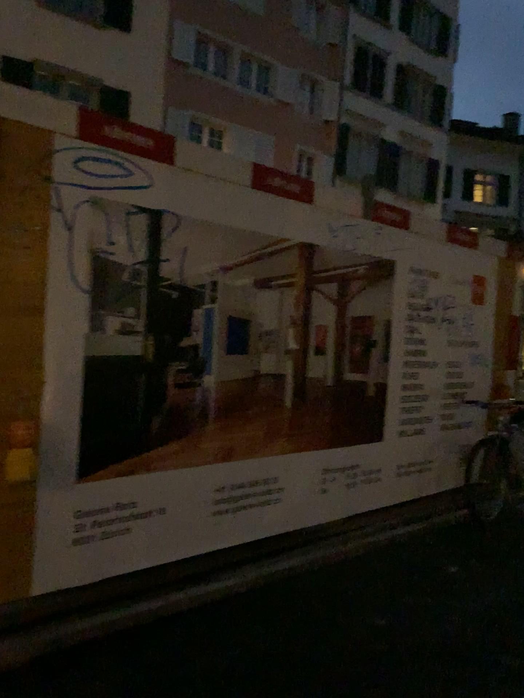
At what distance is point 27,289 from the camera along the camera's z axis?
2.45 meters

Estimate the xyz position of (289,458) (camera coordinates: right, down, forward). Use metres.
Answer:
(0.17, 0.70, 3.50)

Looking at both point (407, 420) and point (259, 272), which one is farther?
point (407, 420)

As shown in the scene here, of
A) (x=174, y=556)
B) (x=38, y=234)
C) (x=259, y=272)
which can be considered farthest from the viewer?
(x=259, y=272)

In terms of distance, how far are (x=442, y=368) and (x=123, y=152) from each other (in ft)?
9.91

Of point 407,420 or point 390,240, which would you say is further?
point 407,420

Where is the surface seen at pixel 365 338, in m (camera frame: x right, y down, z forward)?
(0.71, -0.02, 3.95)

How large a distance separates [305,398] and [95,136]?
192 centimetres

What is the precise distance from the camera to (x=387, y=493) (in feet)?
13.9

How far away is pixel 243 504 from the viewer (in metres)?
3.29

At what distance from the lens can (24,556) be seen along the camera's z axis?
2482mm

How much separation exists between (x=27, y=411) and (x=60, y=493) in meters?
0.40

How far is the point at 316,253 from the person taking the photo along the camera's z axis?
3.58 metres

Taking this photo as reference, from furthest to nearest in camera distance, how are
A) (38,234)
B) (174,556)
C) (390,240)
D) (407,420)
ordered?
(407,420) → (390,240) → (174,556) → (38,234)

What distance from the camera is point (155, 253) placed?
284 centimetres

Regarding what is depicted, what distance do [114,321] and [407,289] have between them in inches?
90.4

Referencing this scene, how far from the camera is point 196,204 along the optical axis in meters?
2.95

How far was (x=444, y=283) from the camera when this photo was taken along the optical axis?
4.50 m

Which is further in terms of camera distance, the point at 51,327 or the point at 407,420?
the point at 407,420

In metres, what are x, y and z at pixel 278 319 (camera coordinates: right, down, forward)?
(0.10, -0.13, 3.39)

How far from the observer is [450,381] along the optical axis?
4668mm

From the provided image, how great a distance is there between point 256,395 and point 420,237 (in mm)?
1794

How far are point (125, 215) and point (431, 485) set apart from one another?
331cm
